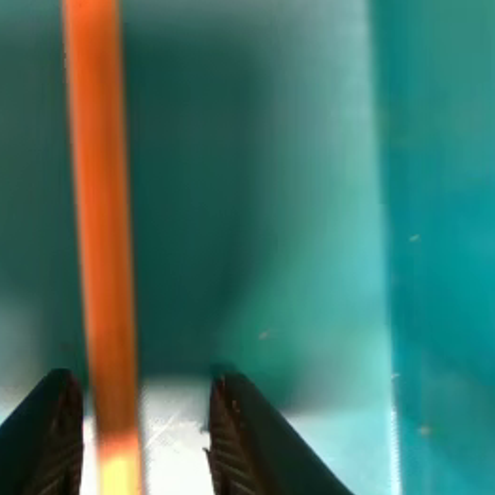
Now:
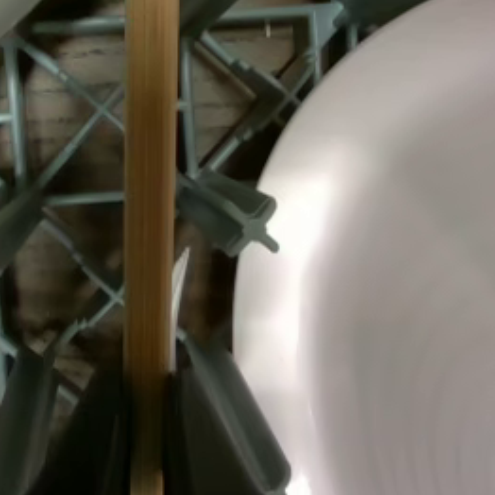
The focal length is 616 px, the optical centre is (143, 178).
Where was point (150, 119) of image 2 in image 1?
moved
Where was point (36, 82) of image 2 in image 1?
out of view
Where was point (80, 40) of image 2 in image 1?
out of view
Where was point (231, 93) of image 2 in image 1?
out of view
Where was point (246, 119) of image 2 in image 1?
out of view
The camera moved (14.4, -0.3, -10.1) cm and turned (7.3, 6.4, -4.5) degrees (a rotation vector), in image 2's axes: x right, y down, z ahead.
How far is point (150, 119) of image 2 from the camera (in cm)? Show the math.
Same point in image 1: it moved, so can't triangulate
Estimated depth ≈ 8.1 cm
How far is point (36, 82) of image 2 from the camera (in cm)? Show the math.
Same point in image 1: out of view, so can't triangulate
Estimated depth ≈ 18.9 cm
